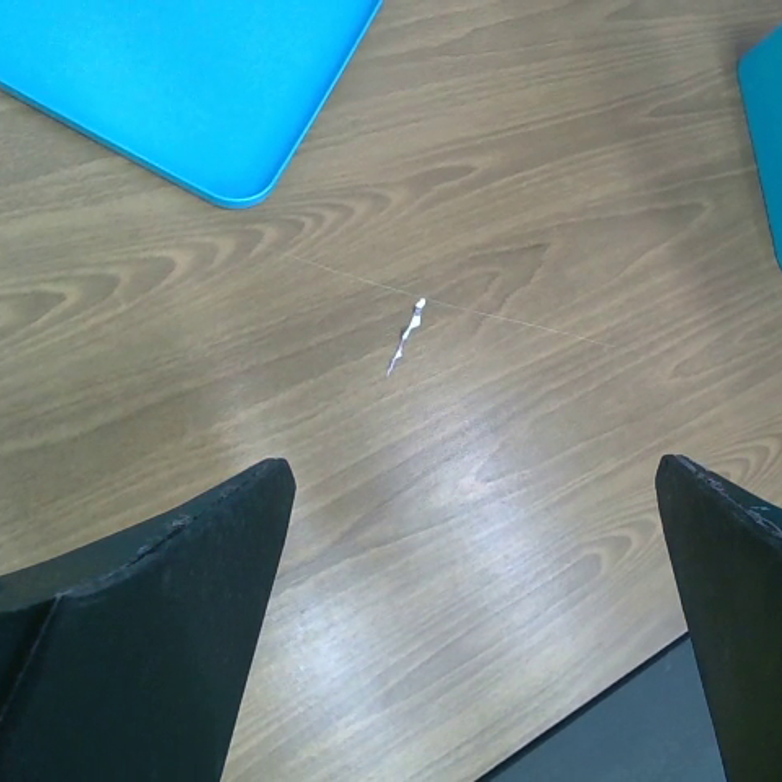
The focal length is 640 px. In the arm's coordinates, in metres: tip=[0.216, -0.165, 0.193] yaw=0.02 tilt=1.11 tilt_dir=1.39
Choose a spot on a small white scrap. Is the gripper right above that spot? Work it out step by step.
Small white scrap: at (417, 310)
Where the gripper would land: (339, 496)
Error right in the picture ≈ 0.039 m
Error up in the picture ≈ 0.102 m
Picture right, in the arm's axes = (cos(yaw), sin(yaw)) = (cos(0.02), sin(0.02)) = (1.000, 0.020)
Picture up, in the arm's axes = (-sin(yaw), cos(yaw)) = (-0.020, 1.000)
Move = error right × picture right + error up × picture up = 0.039 × (1.000, 0.020) + 0.102 × (-0.020, 1.000) = (0.037, 0.103) m
Target = tip + move = (0.216, -0.165) + (0.037, 0.103) = (0.253, -0.062) m
Distance to move = √(0.037² + 0.103²) = 0.109 m
Lined up (within 0.02 m)? 0.109 ≥ 0.02, so no
